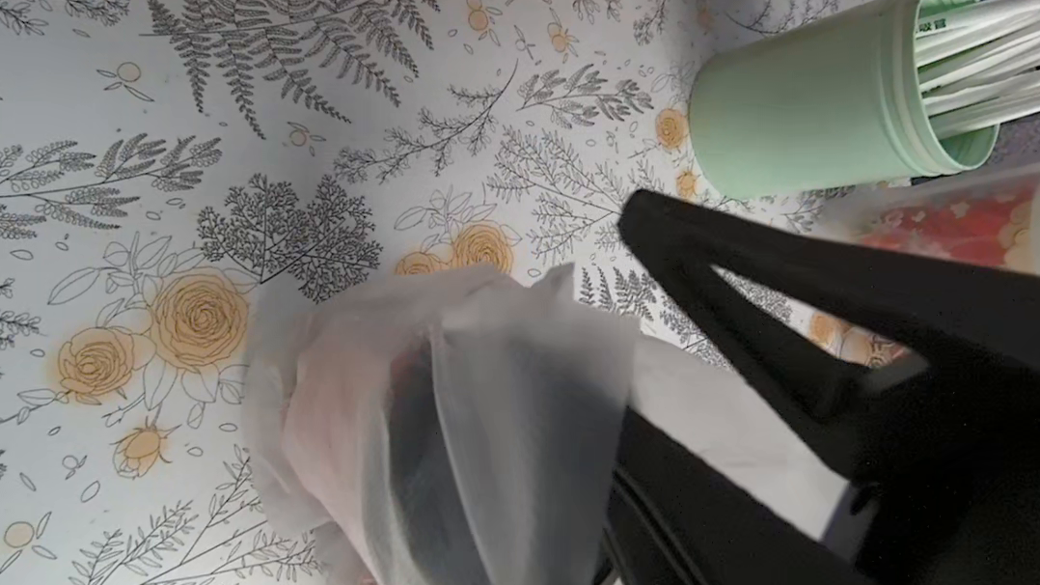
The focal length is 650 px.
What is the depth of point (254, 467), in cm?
29.9
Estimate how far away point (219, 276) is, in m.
0.294
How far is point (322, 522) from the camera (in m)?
0.314
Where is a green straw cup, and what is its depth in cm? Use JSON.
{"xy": [808, 115], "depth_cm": 39.1}
